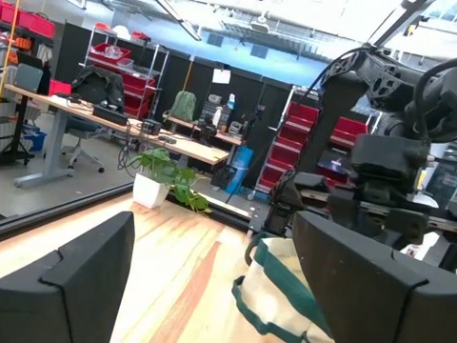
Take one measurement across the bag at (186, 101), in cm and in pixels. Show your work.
Real size ≈ 36.5 cm
Edges: (180, 118), (190, 92)
Size in the image = √((190 - 180)² + (118 - 92)²) = 28 px
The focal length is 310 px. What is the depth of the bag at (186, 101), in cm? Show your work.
Distance from the camera = focal length · real size / size in the image = 310 · 36.5 / 28 = 404.1 cm
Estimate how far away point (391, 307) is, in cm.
6.3
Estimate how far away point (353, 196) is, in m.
0.337
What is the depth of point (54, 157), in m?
2.970
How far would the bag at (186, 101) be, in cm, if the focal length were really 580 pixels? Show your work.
Distance from the camera = focal length · real size / size in the image = 580 · 36.5 / 28 = 756.1 cm
